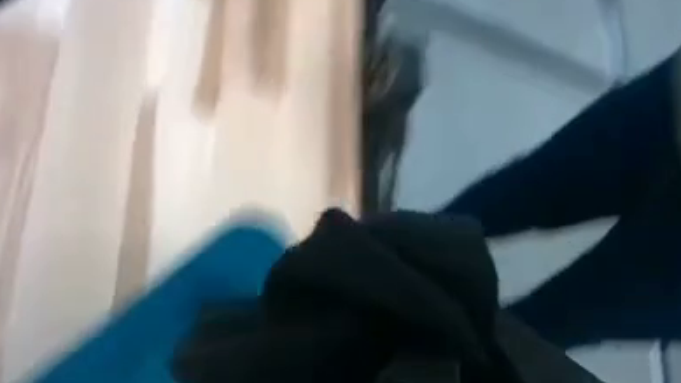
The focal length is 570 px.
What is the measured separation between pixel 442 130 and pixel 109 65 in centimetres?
126.3

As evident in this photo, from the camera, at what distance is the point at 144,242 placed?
1.103 feet

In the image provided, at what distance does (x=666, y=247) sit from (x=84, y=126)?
57.9 cm

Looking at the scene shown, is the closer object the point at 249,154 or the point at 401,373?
the point at 401,373

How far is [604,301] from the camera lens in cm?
68.0

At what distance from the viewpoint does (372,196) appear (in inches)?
16.16

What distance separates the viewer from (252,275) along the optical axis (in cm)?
31.0

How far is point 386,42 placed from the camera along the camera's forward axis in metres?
0.405

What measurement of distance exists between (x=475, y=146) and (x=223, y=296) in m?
1.364

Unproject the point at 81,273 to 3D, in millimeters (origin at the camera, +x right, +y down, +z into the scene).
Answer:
(-134, 44, 317)

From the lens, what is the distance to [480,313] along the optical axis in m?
0.094

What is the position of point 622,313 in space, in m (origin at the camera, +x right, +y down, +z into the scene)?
(0.355, 0.154, 0.662)

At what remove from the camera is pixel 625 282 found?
25.55 inches

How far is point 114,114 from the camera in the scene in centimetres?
35.5

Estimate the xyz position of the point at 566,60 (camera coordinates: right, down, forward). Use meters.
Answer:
(0.781, -0.456, 1.904)

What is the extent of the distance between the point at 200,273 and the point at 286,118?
0.144 meters

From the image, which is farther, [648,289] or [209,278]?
[648,289]

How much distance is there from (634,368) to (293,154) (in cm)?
151.3

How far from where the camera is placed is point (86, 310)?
0.312 meters

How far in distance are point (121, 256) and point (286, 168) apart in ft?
0.378

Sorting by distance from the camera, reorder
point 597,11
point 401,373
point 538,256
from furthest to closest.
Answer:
point 597,11 > point 538,256 > point 401,373

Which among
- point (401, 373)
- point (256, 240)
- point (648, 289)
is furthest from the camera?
point (648, 289)

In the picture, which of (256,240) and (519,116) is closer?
(256,240)
